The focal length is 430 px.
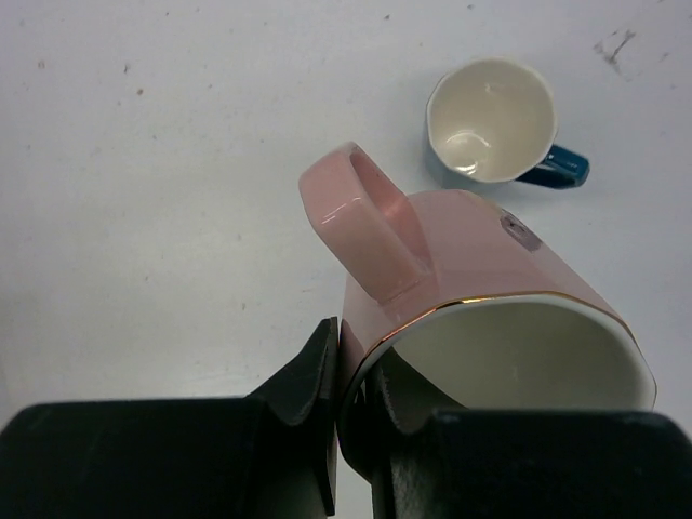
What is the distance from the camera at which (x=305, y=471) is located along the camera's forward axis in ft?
0.199

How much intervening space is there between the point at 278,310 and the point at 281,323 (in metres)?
0.012

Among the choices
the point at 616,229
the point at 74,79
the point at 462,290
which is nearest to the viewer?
the point at 462,290

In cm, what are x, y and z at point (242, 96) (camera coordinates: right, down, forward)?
(-10.5, -16.0, 39.8)

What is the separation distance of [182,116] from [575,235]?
38.0 centimetres

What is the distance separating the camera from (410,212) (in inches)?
5.09

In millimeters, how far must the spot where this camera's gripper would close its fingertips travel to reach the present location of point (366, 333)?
47

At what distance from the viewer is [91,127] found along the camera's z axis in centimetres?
41.2

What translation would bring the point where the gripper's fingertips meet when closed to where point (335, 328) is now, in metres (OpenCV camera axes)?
(-0.005, 0.002, -0.012)

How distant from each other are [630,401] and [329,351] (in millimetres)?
85

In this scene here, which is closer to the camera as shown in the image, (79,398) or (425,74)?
(425,74)

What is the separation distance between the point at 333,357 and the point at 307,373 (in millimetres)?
17

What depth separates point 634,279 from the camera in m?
0.370

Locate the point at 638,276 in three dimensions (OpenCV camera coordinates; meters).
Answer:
(0.249, 0.009, 0.369)

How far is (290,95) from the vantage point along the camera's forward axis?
15.52 inches

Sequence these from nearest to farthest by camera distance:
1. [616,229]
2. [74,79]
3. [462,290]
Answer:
[462,290] < [616,229] < [74,79]

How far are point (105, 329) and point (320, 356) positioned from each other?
388 millimetres

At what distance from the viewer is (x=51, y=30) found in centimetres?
41.5

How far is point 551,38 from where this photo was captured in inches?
14.67

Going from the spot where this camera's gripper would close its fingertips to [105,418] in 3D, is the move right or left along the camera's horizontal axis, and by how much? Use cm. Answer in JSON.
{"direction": "left", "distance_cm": 1.9}

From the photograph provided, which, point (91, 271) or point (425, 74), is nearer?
point (425, 74)

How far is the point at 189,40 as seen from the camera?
15.84 inches

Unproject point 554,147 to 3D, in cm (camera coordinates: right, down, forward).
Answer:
(13.1, -7.8, 27.8)

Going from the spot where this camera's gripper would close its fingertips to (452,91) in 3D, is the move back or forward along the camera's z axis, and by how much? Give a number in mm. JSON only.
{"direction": "forward", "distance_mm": 126}

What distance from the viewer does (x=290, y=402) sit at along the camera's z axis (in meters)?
0.080

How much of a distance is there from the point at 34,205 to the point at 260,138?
24.0 cm

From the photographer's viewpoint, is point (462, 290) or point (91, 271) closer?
point (462, 290)
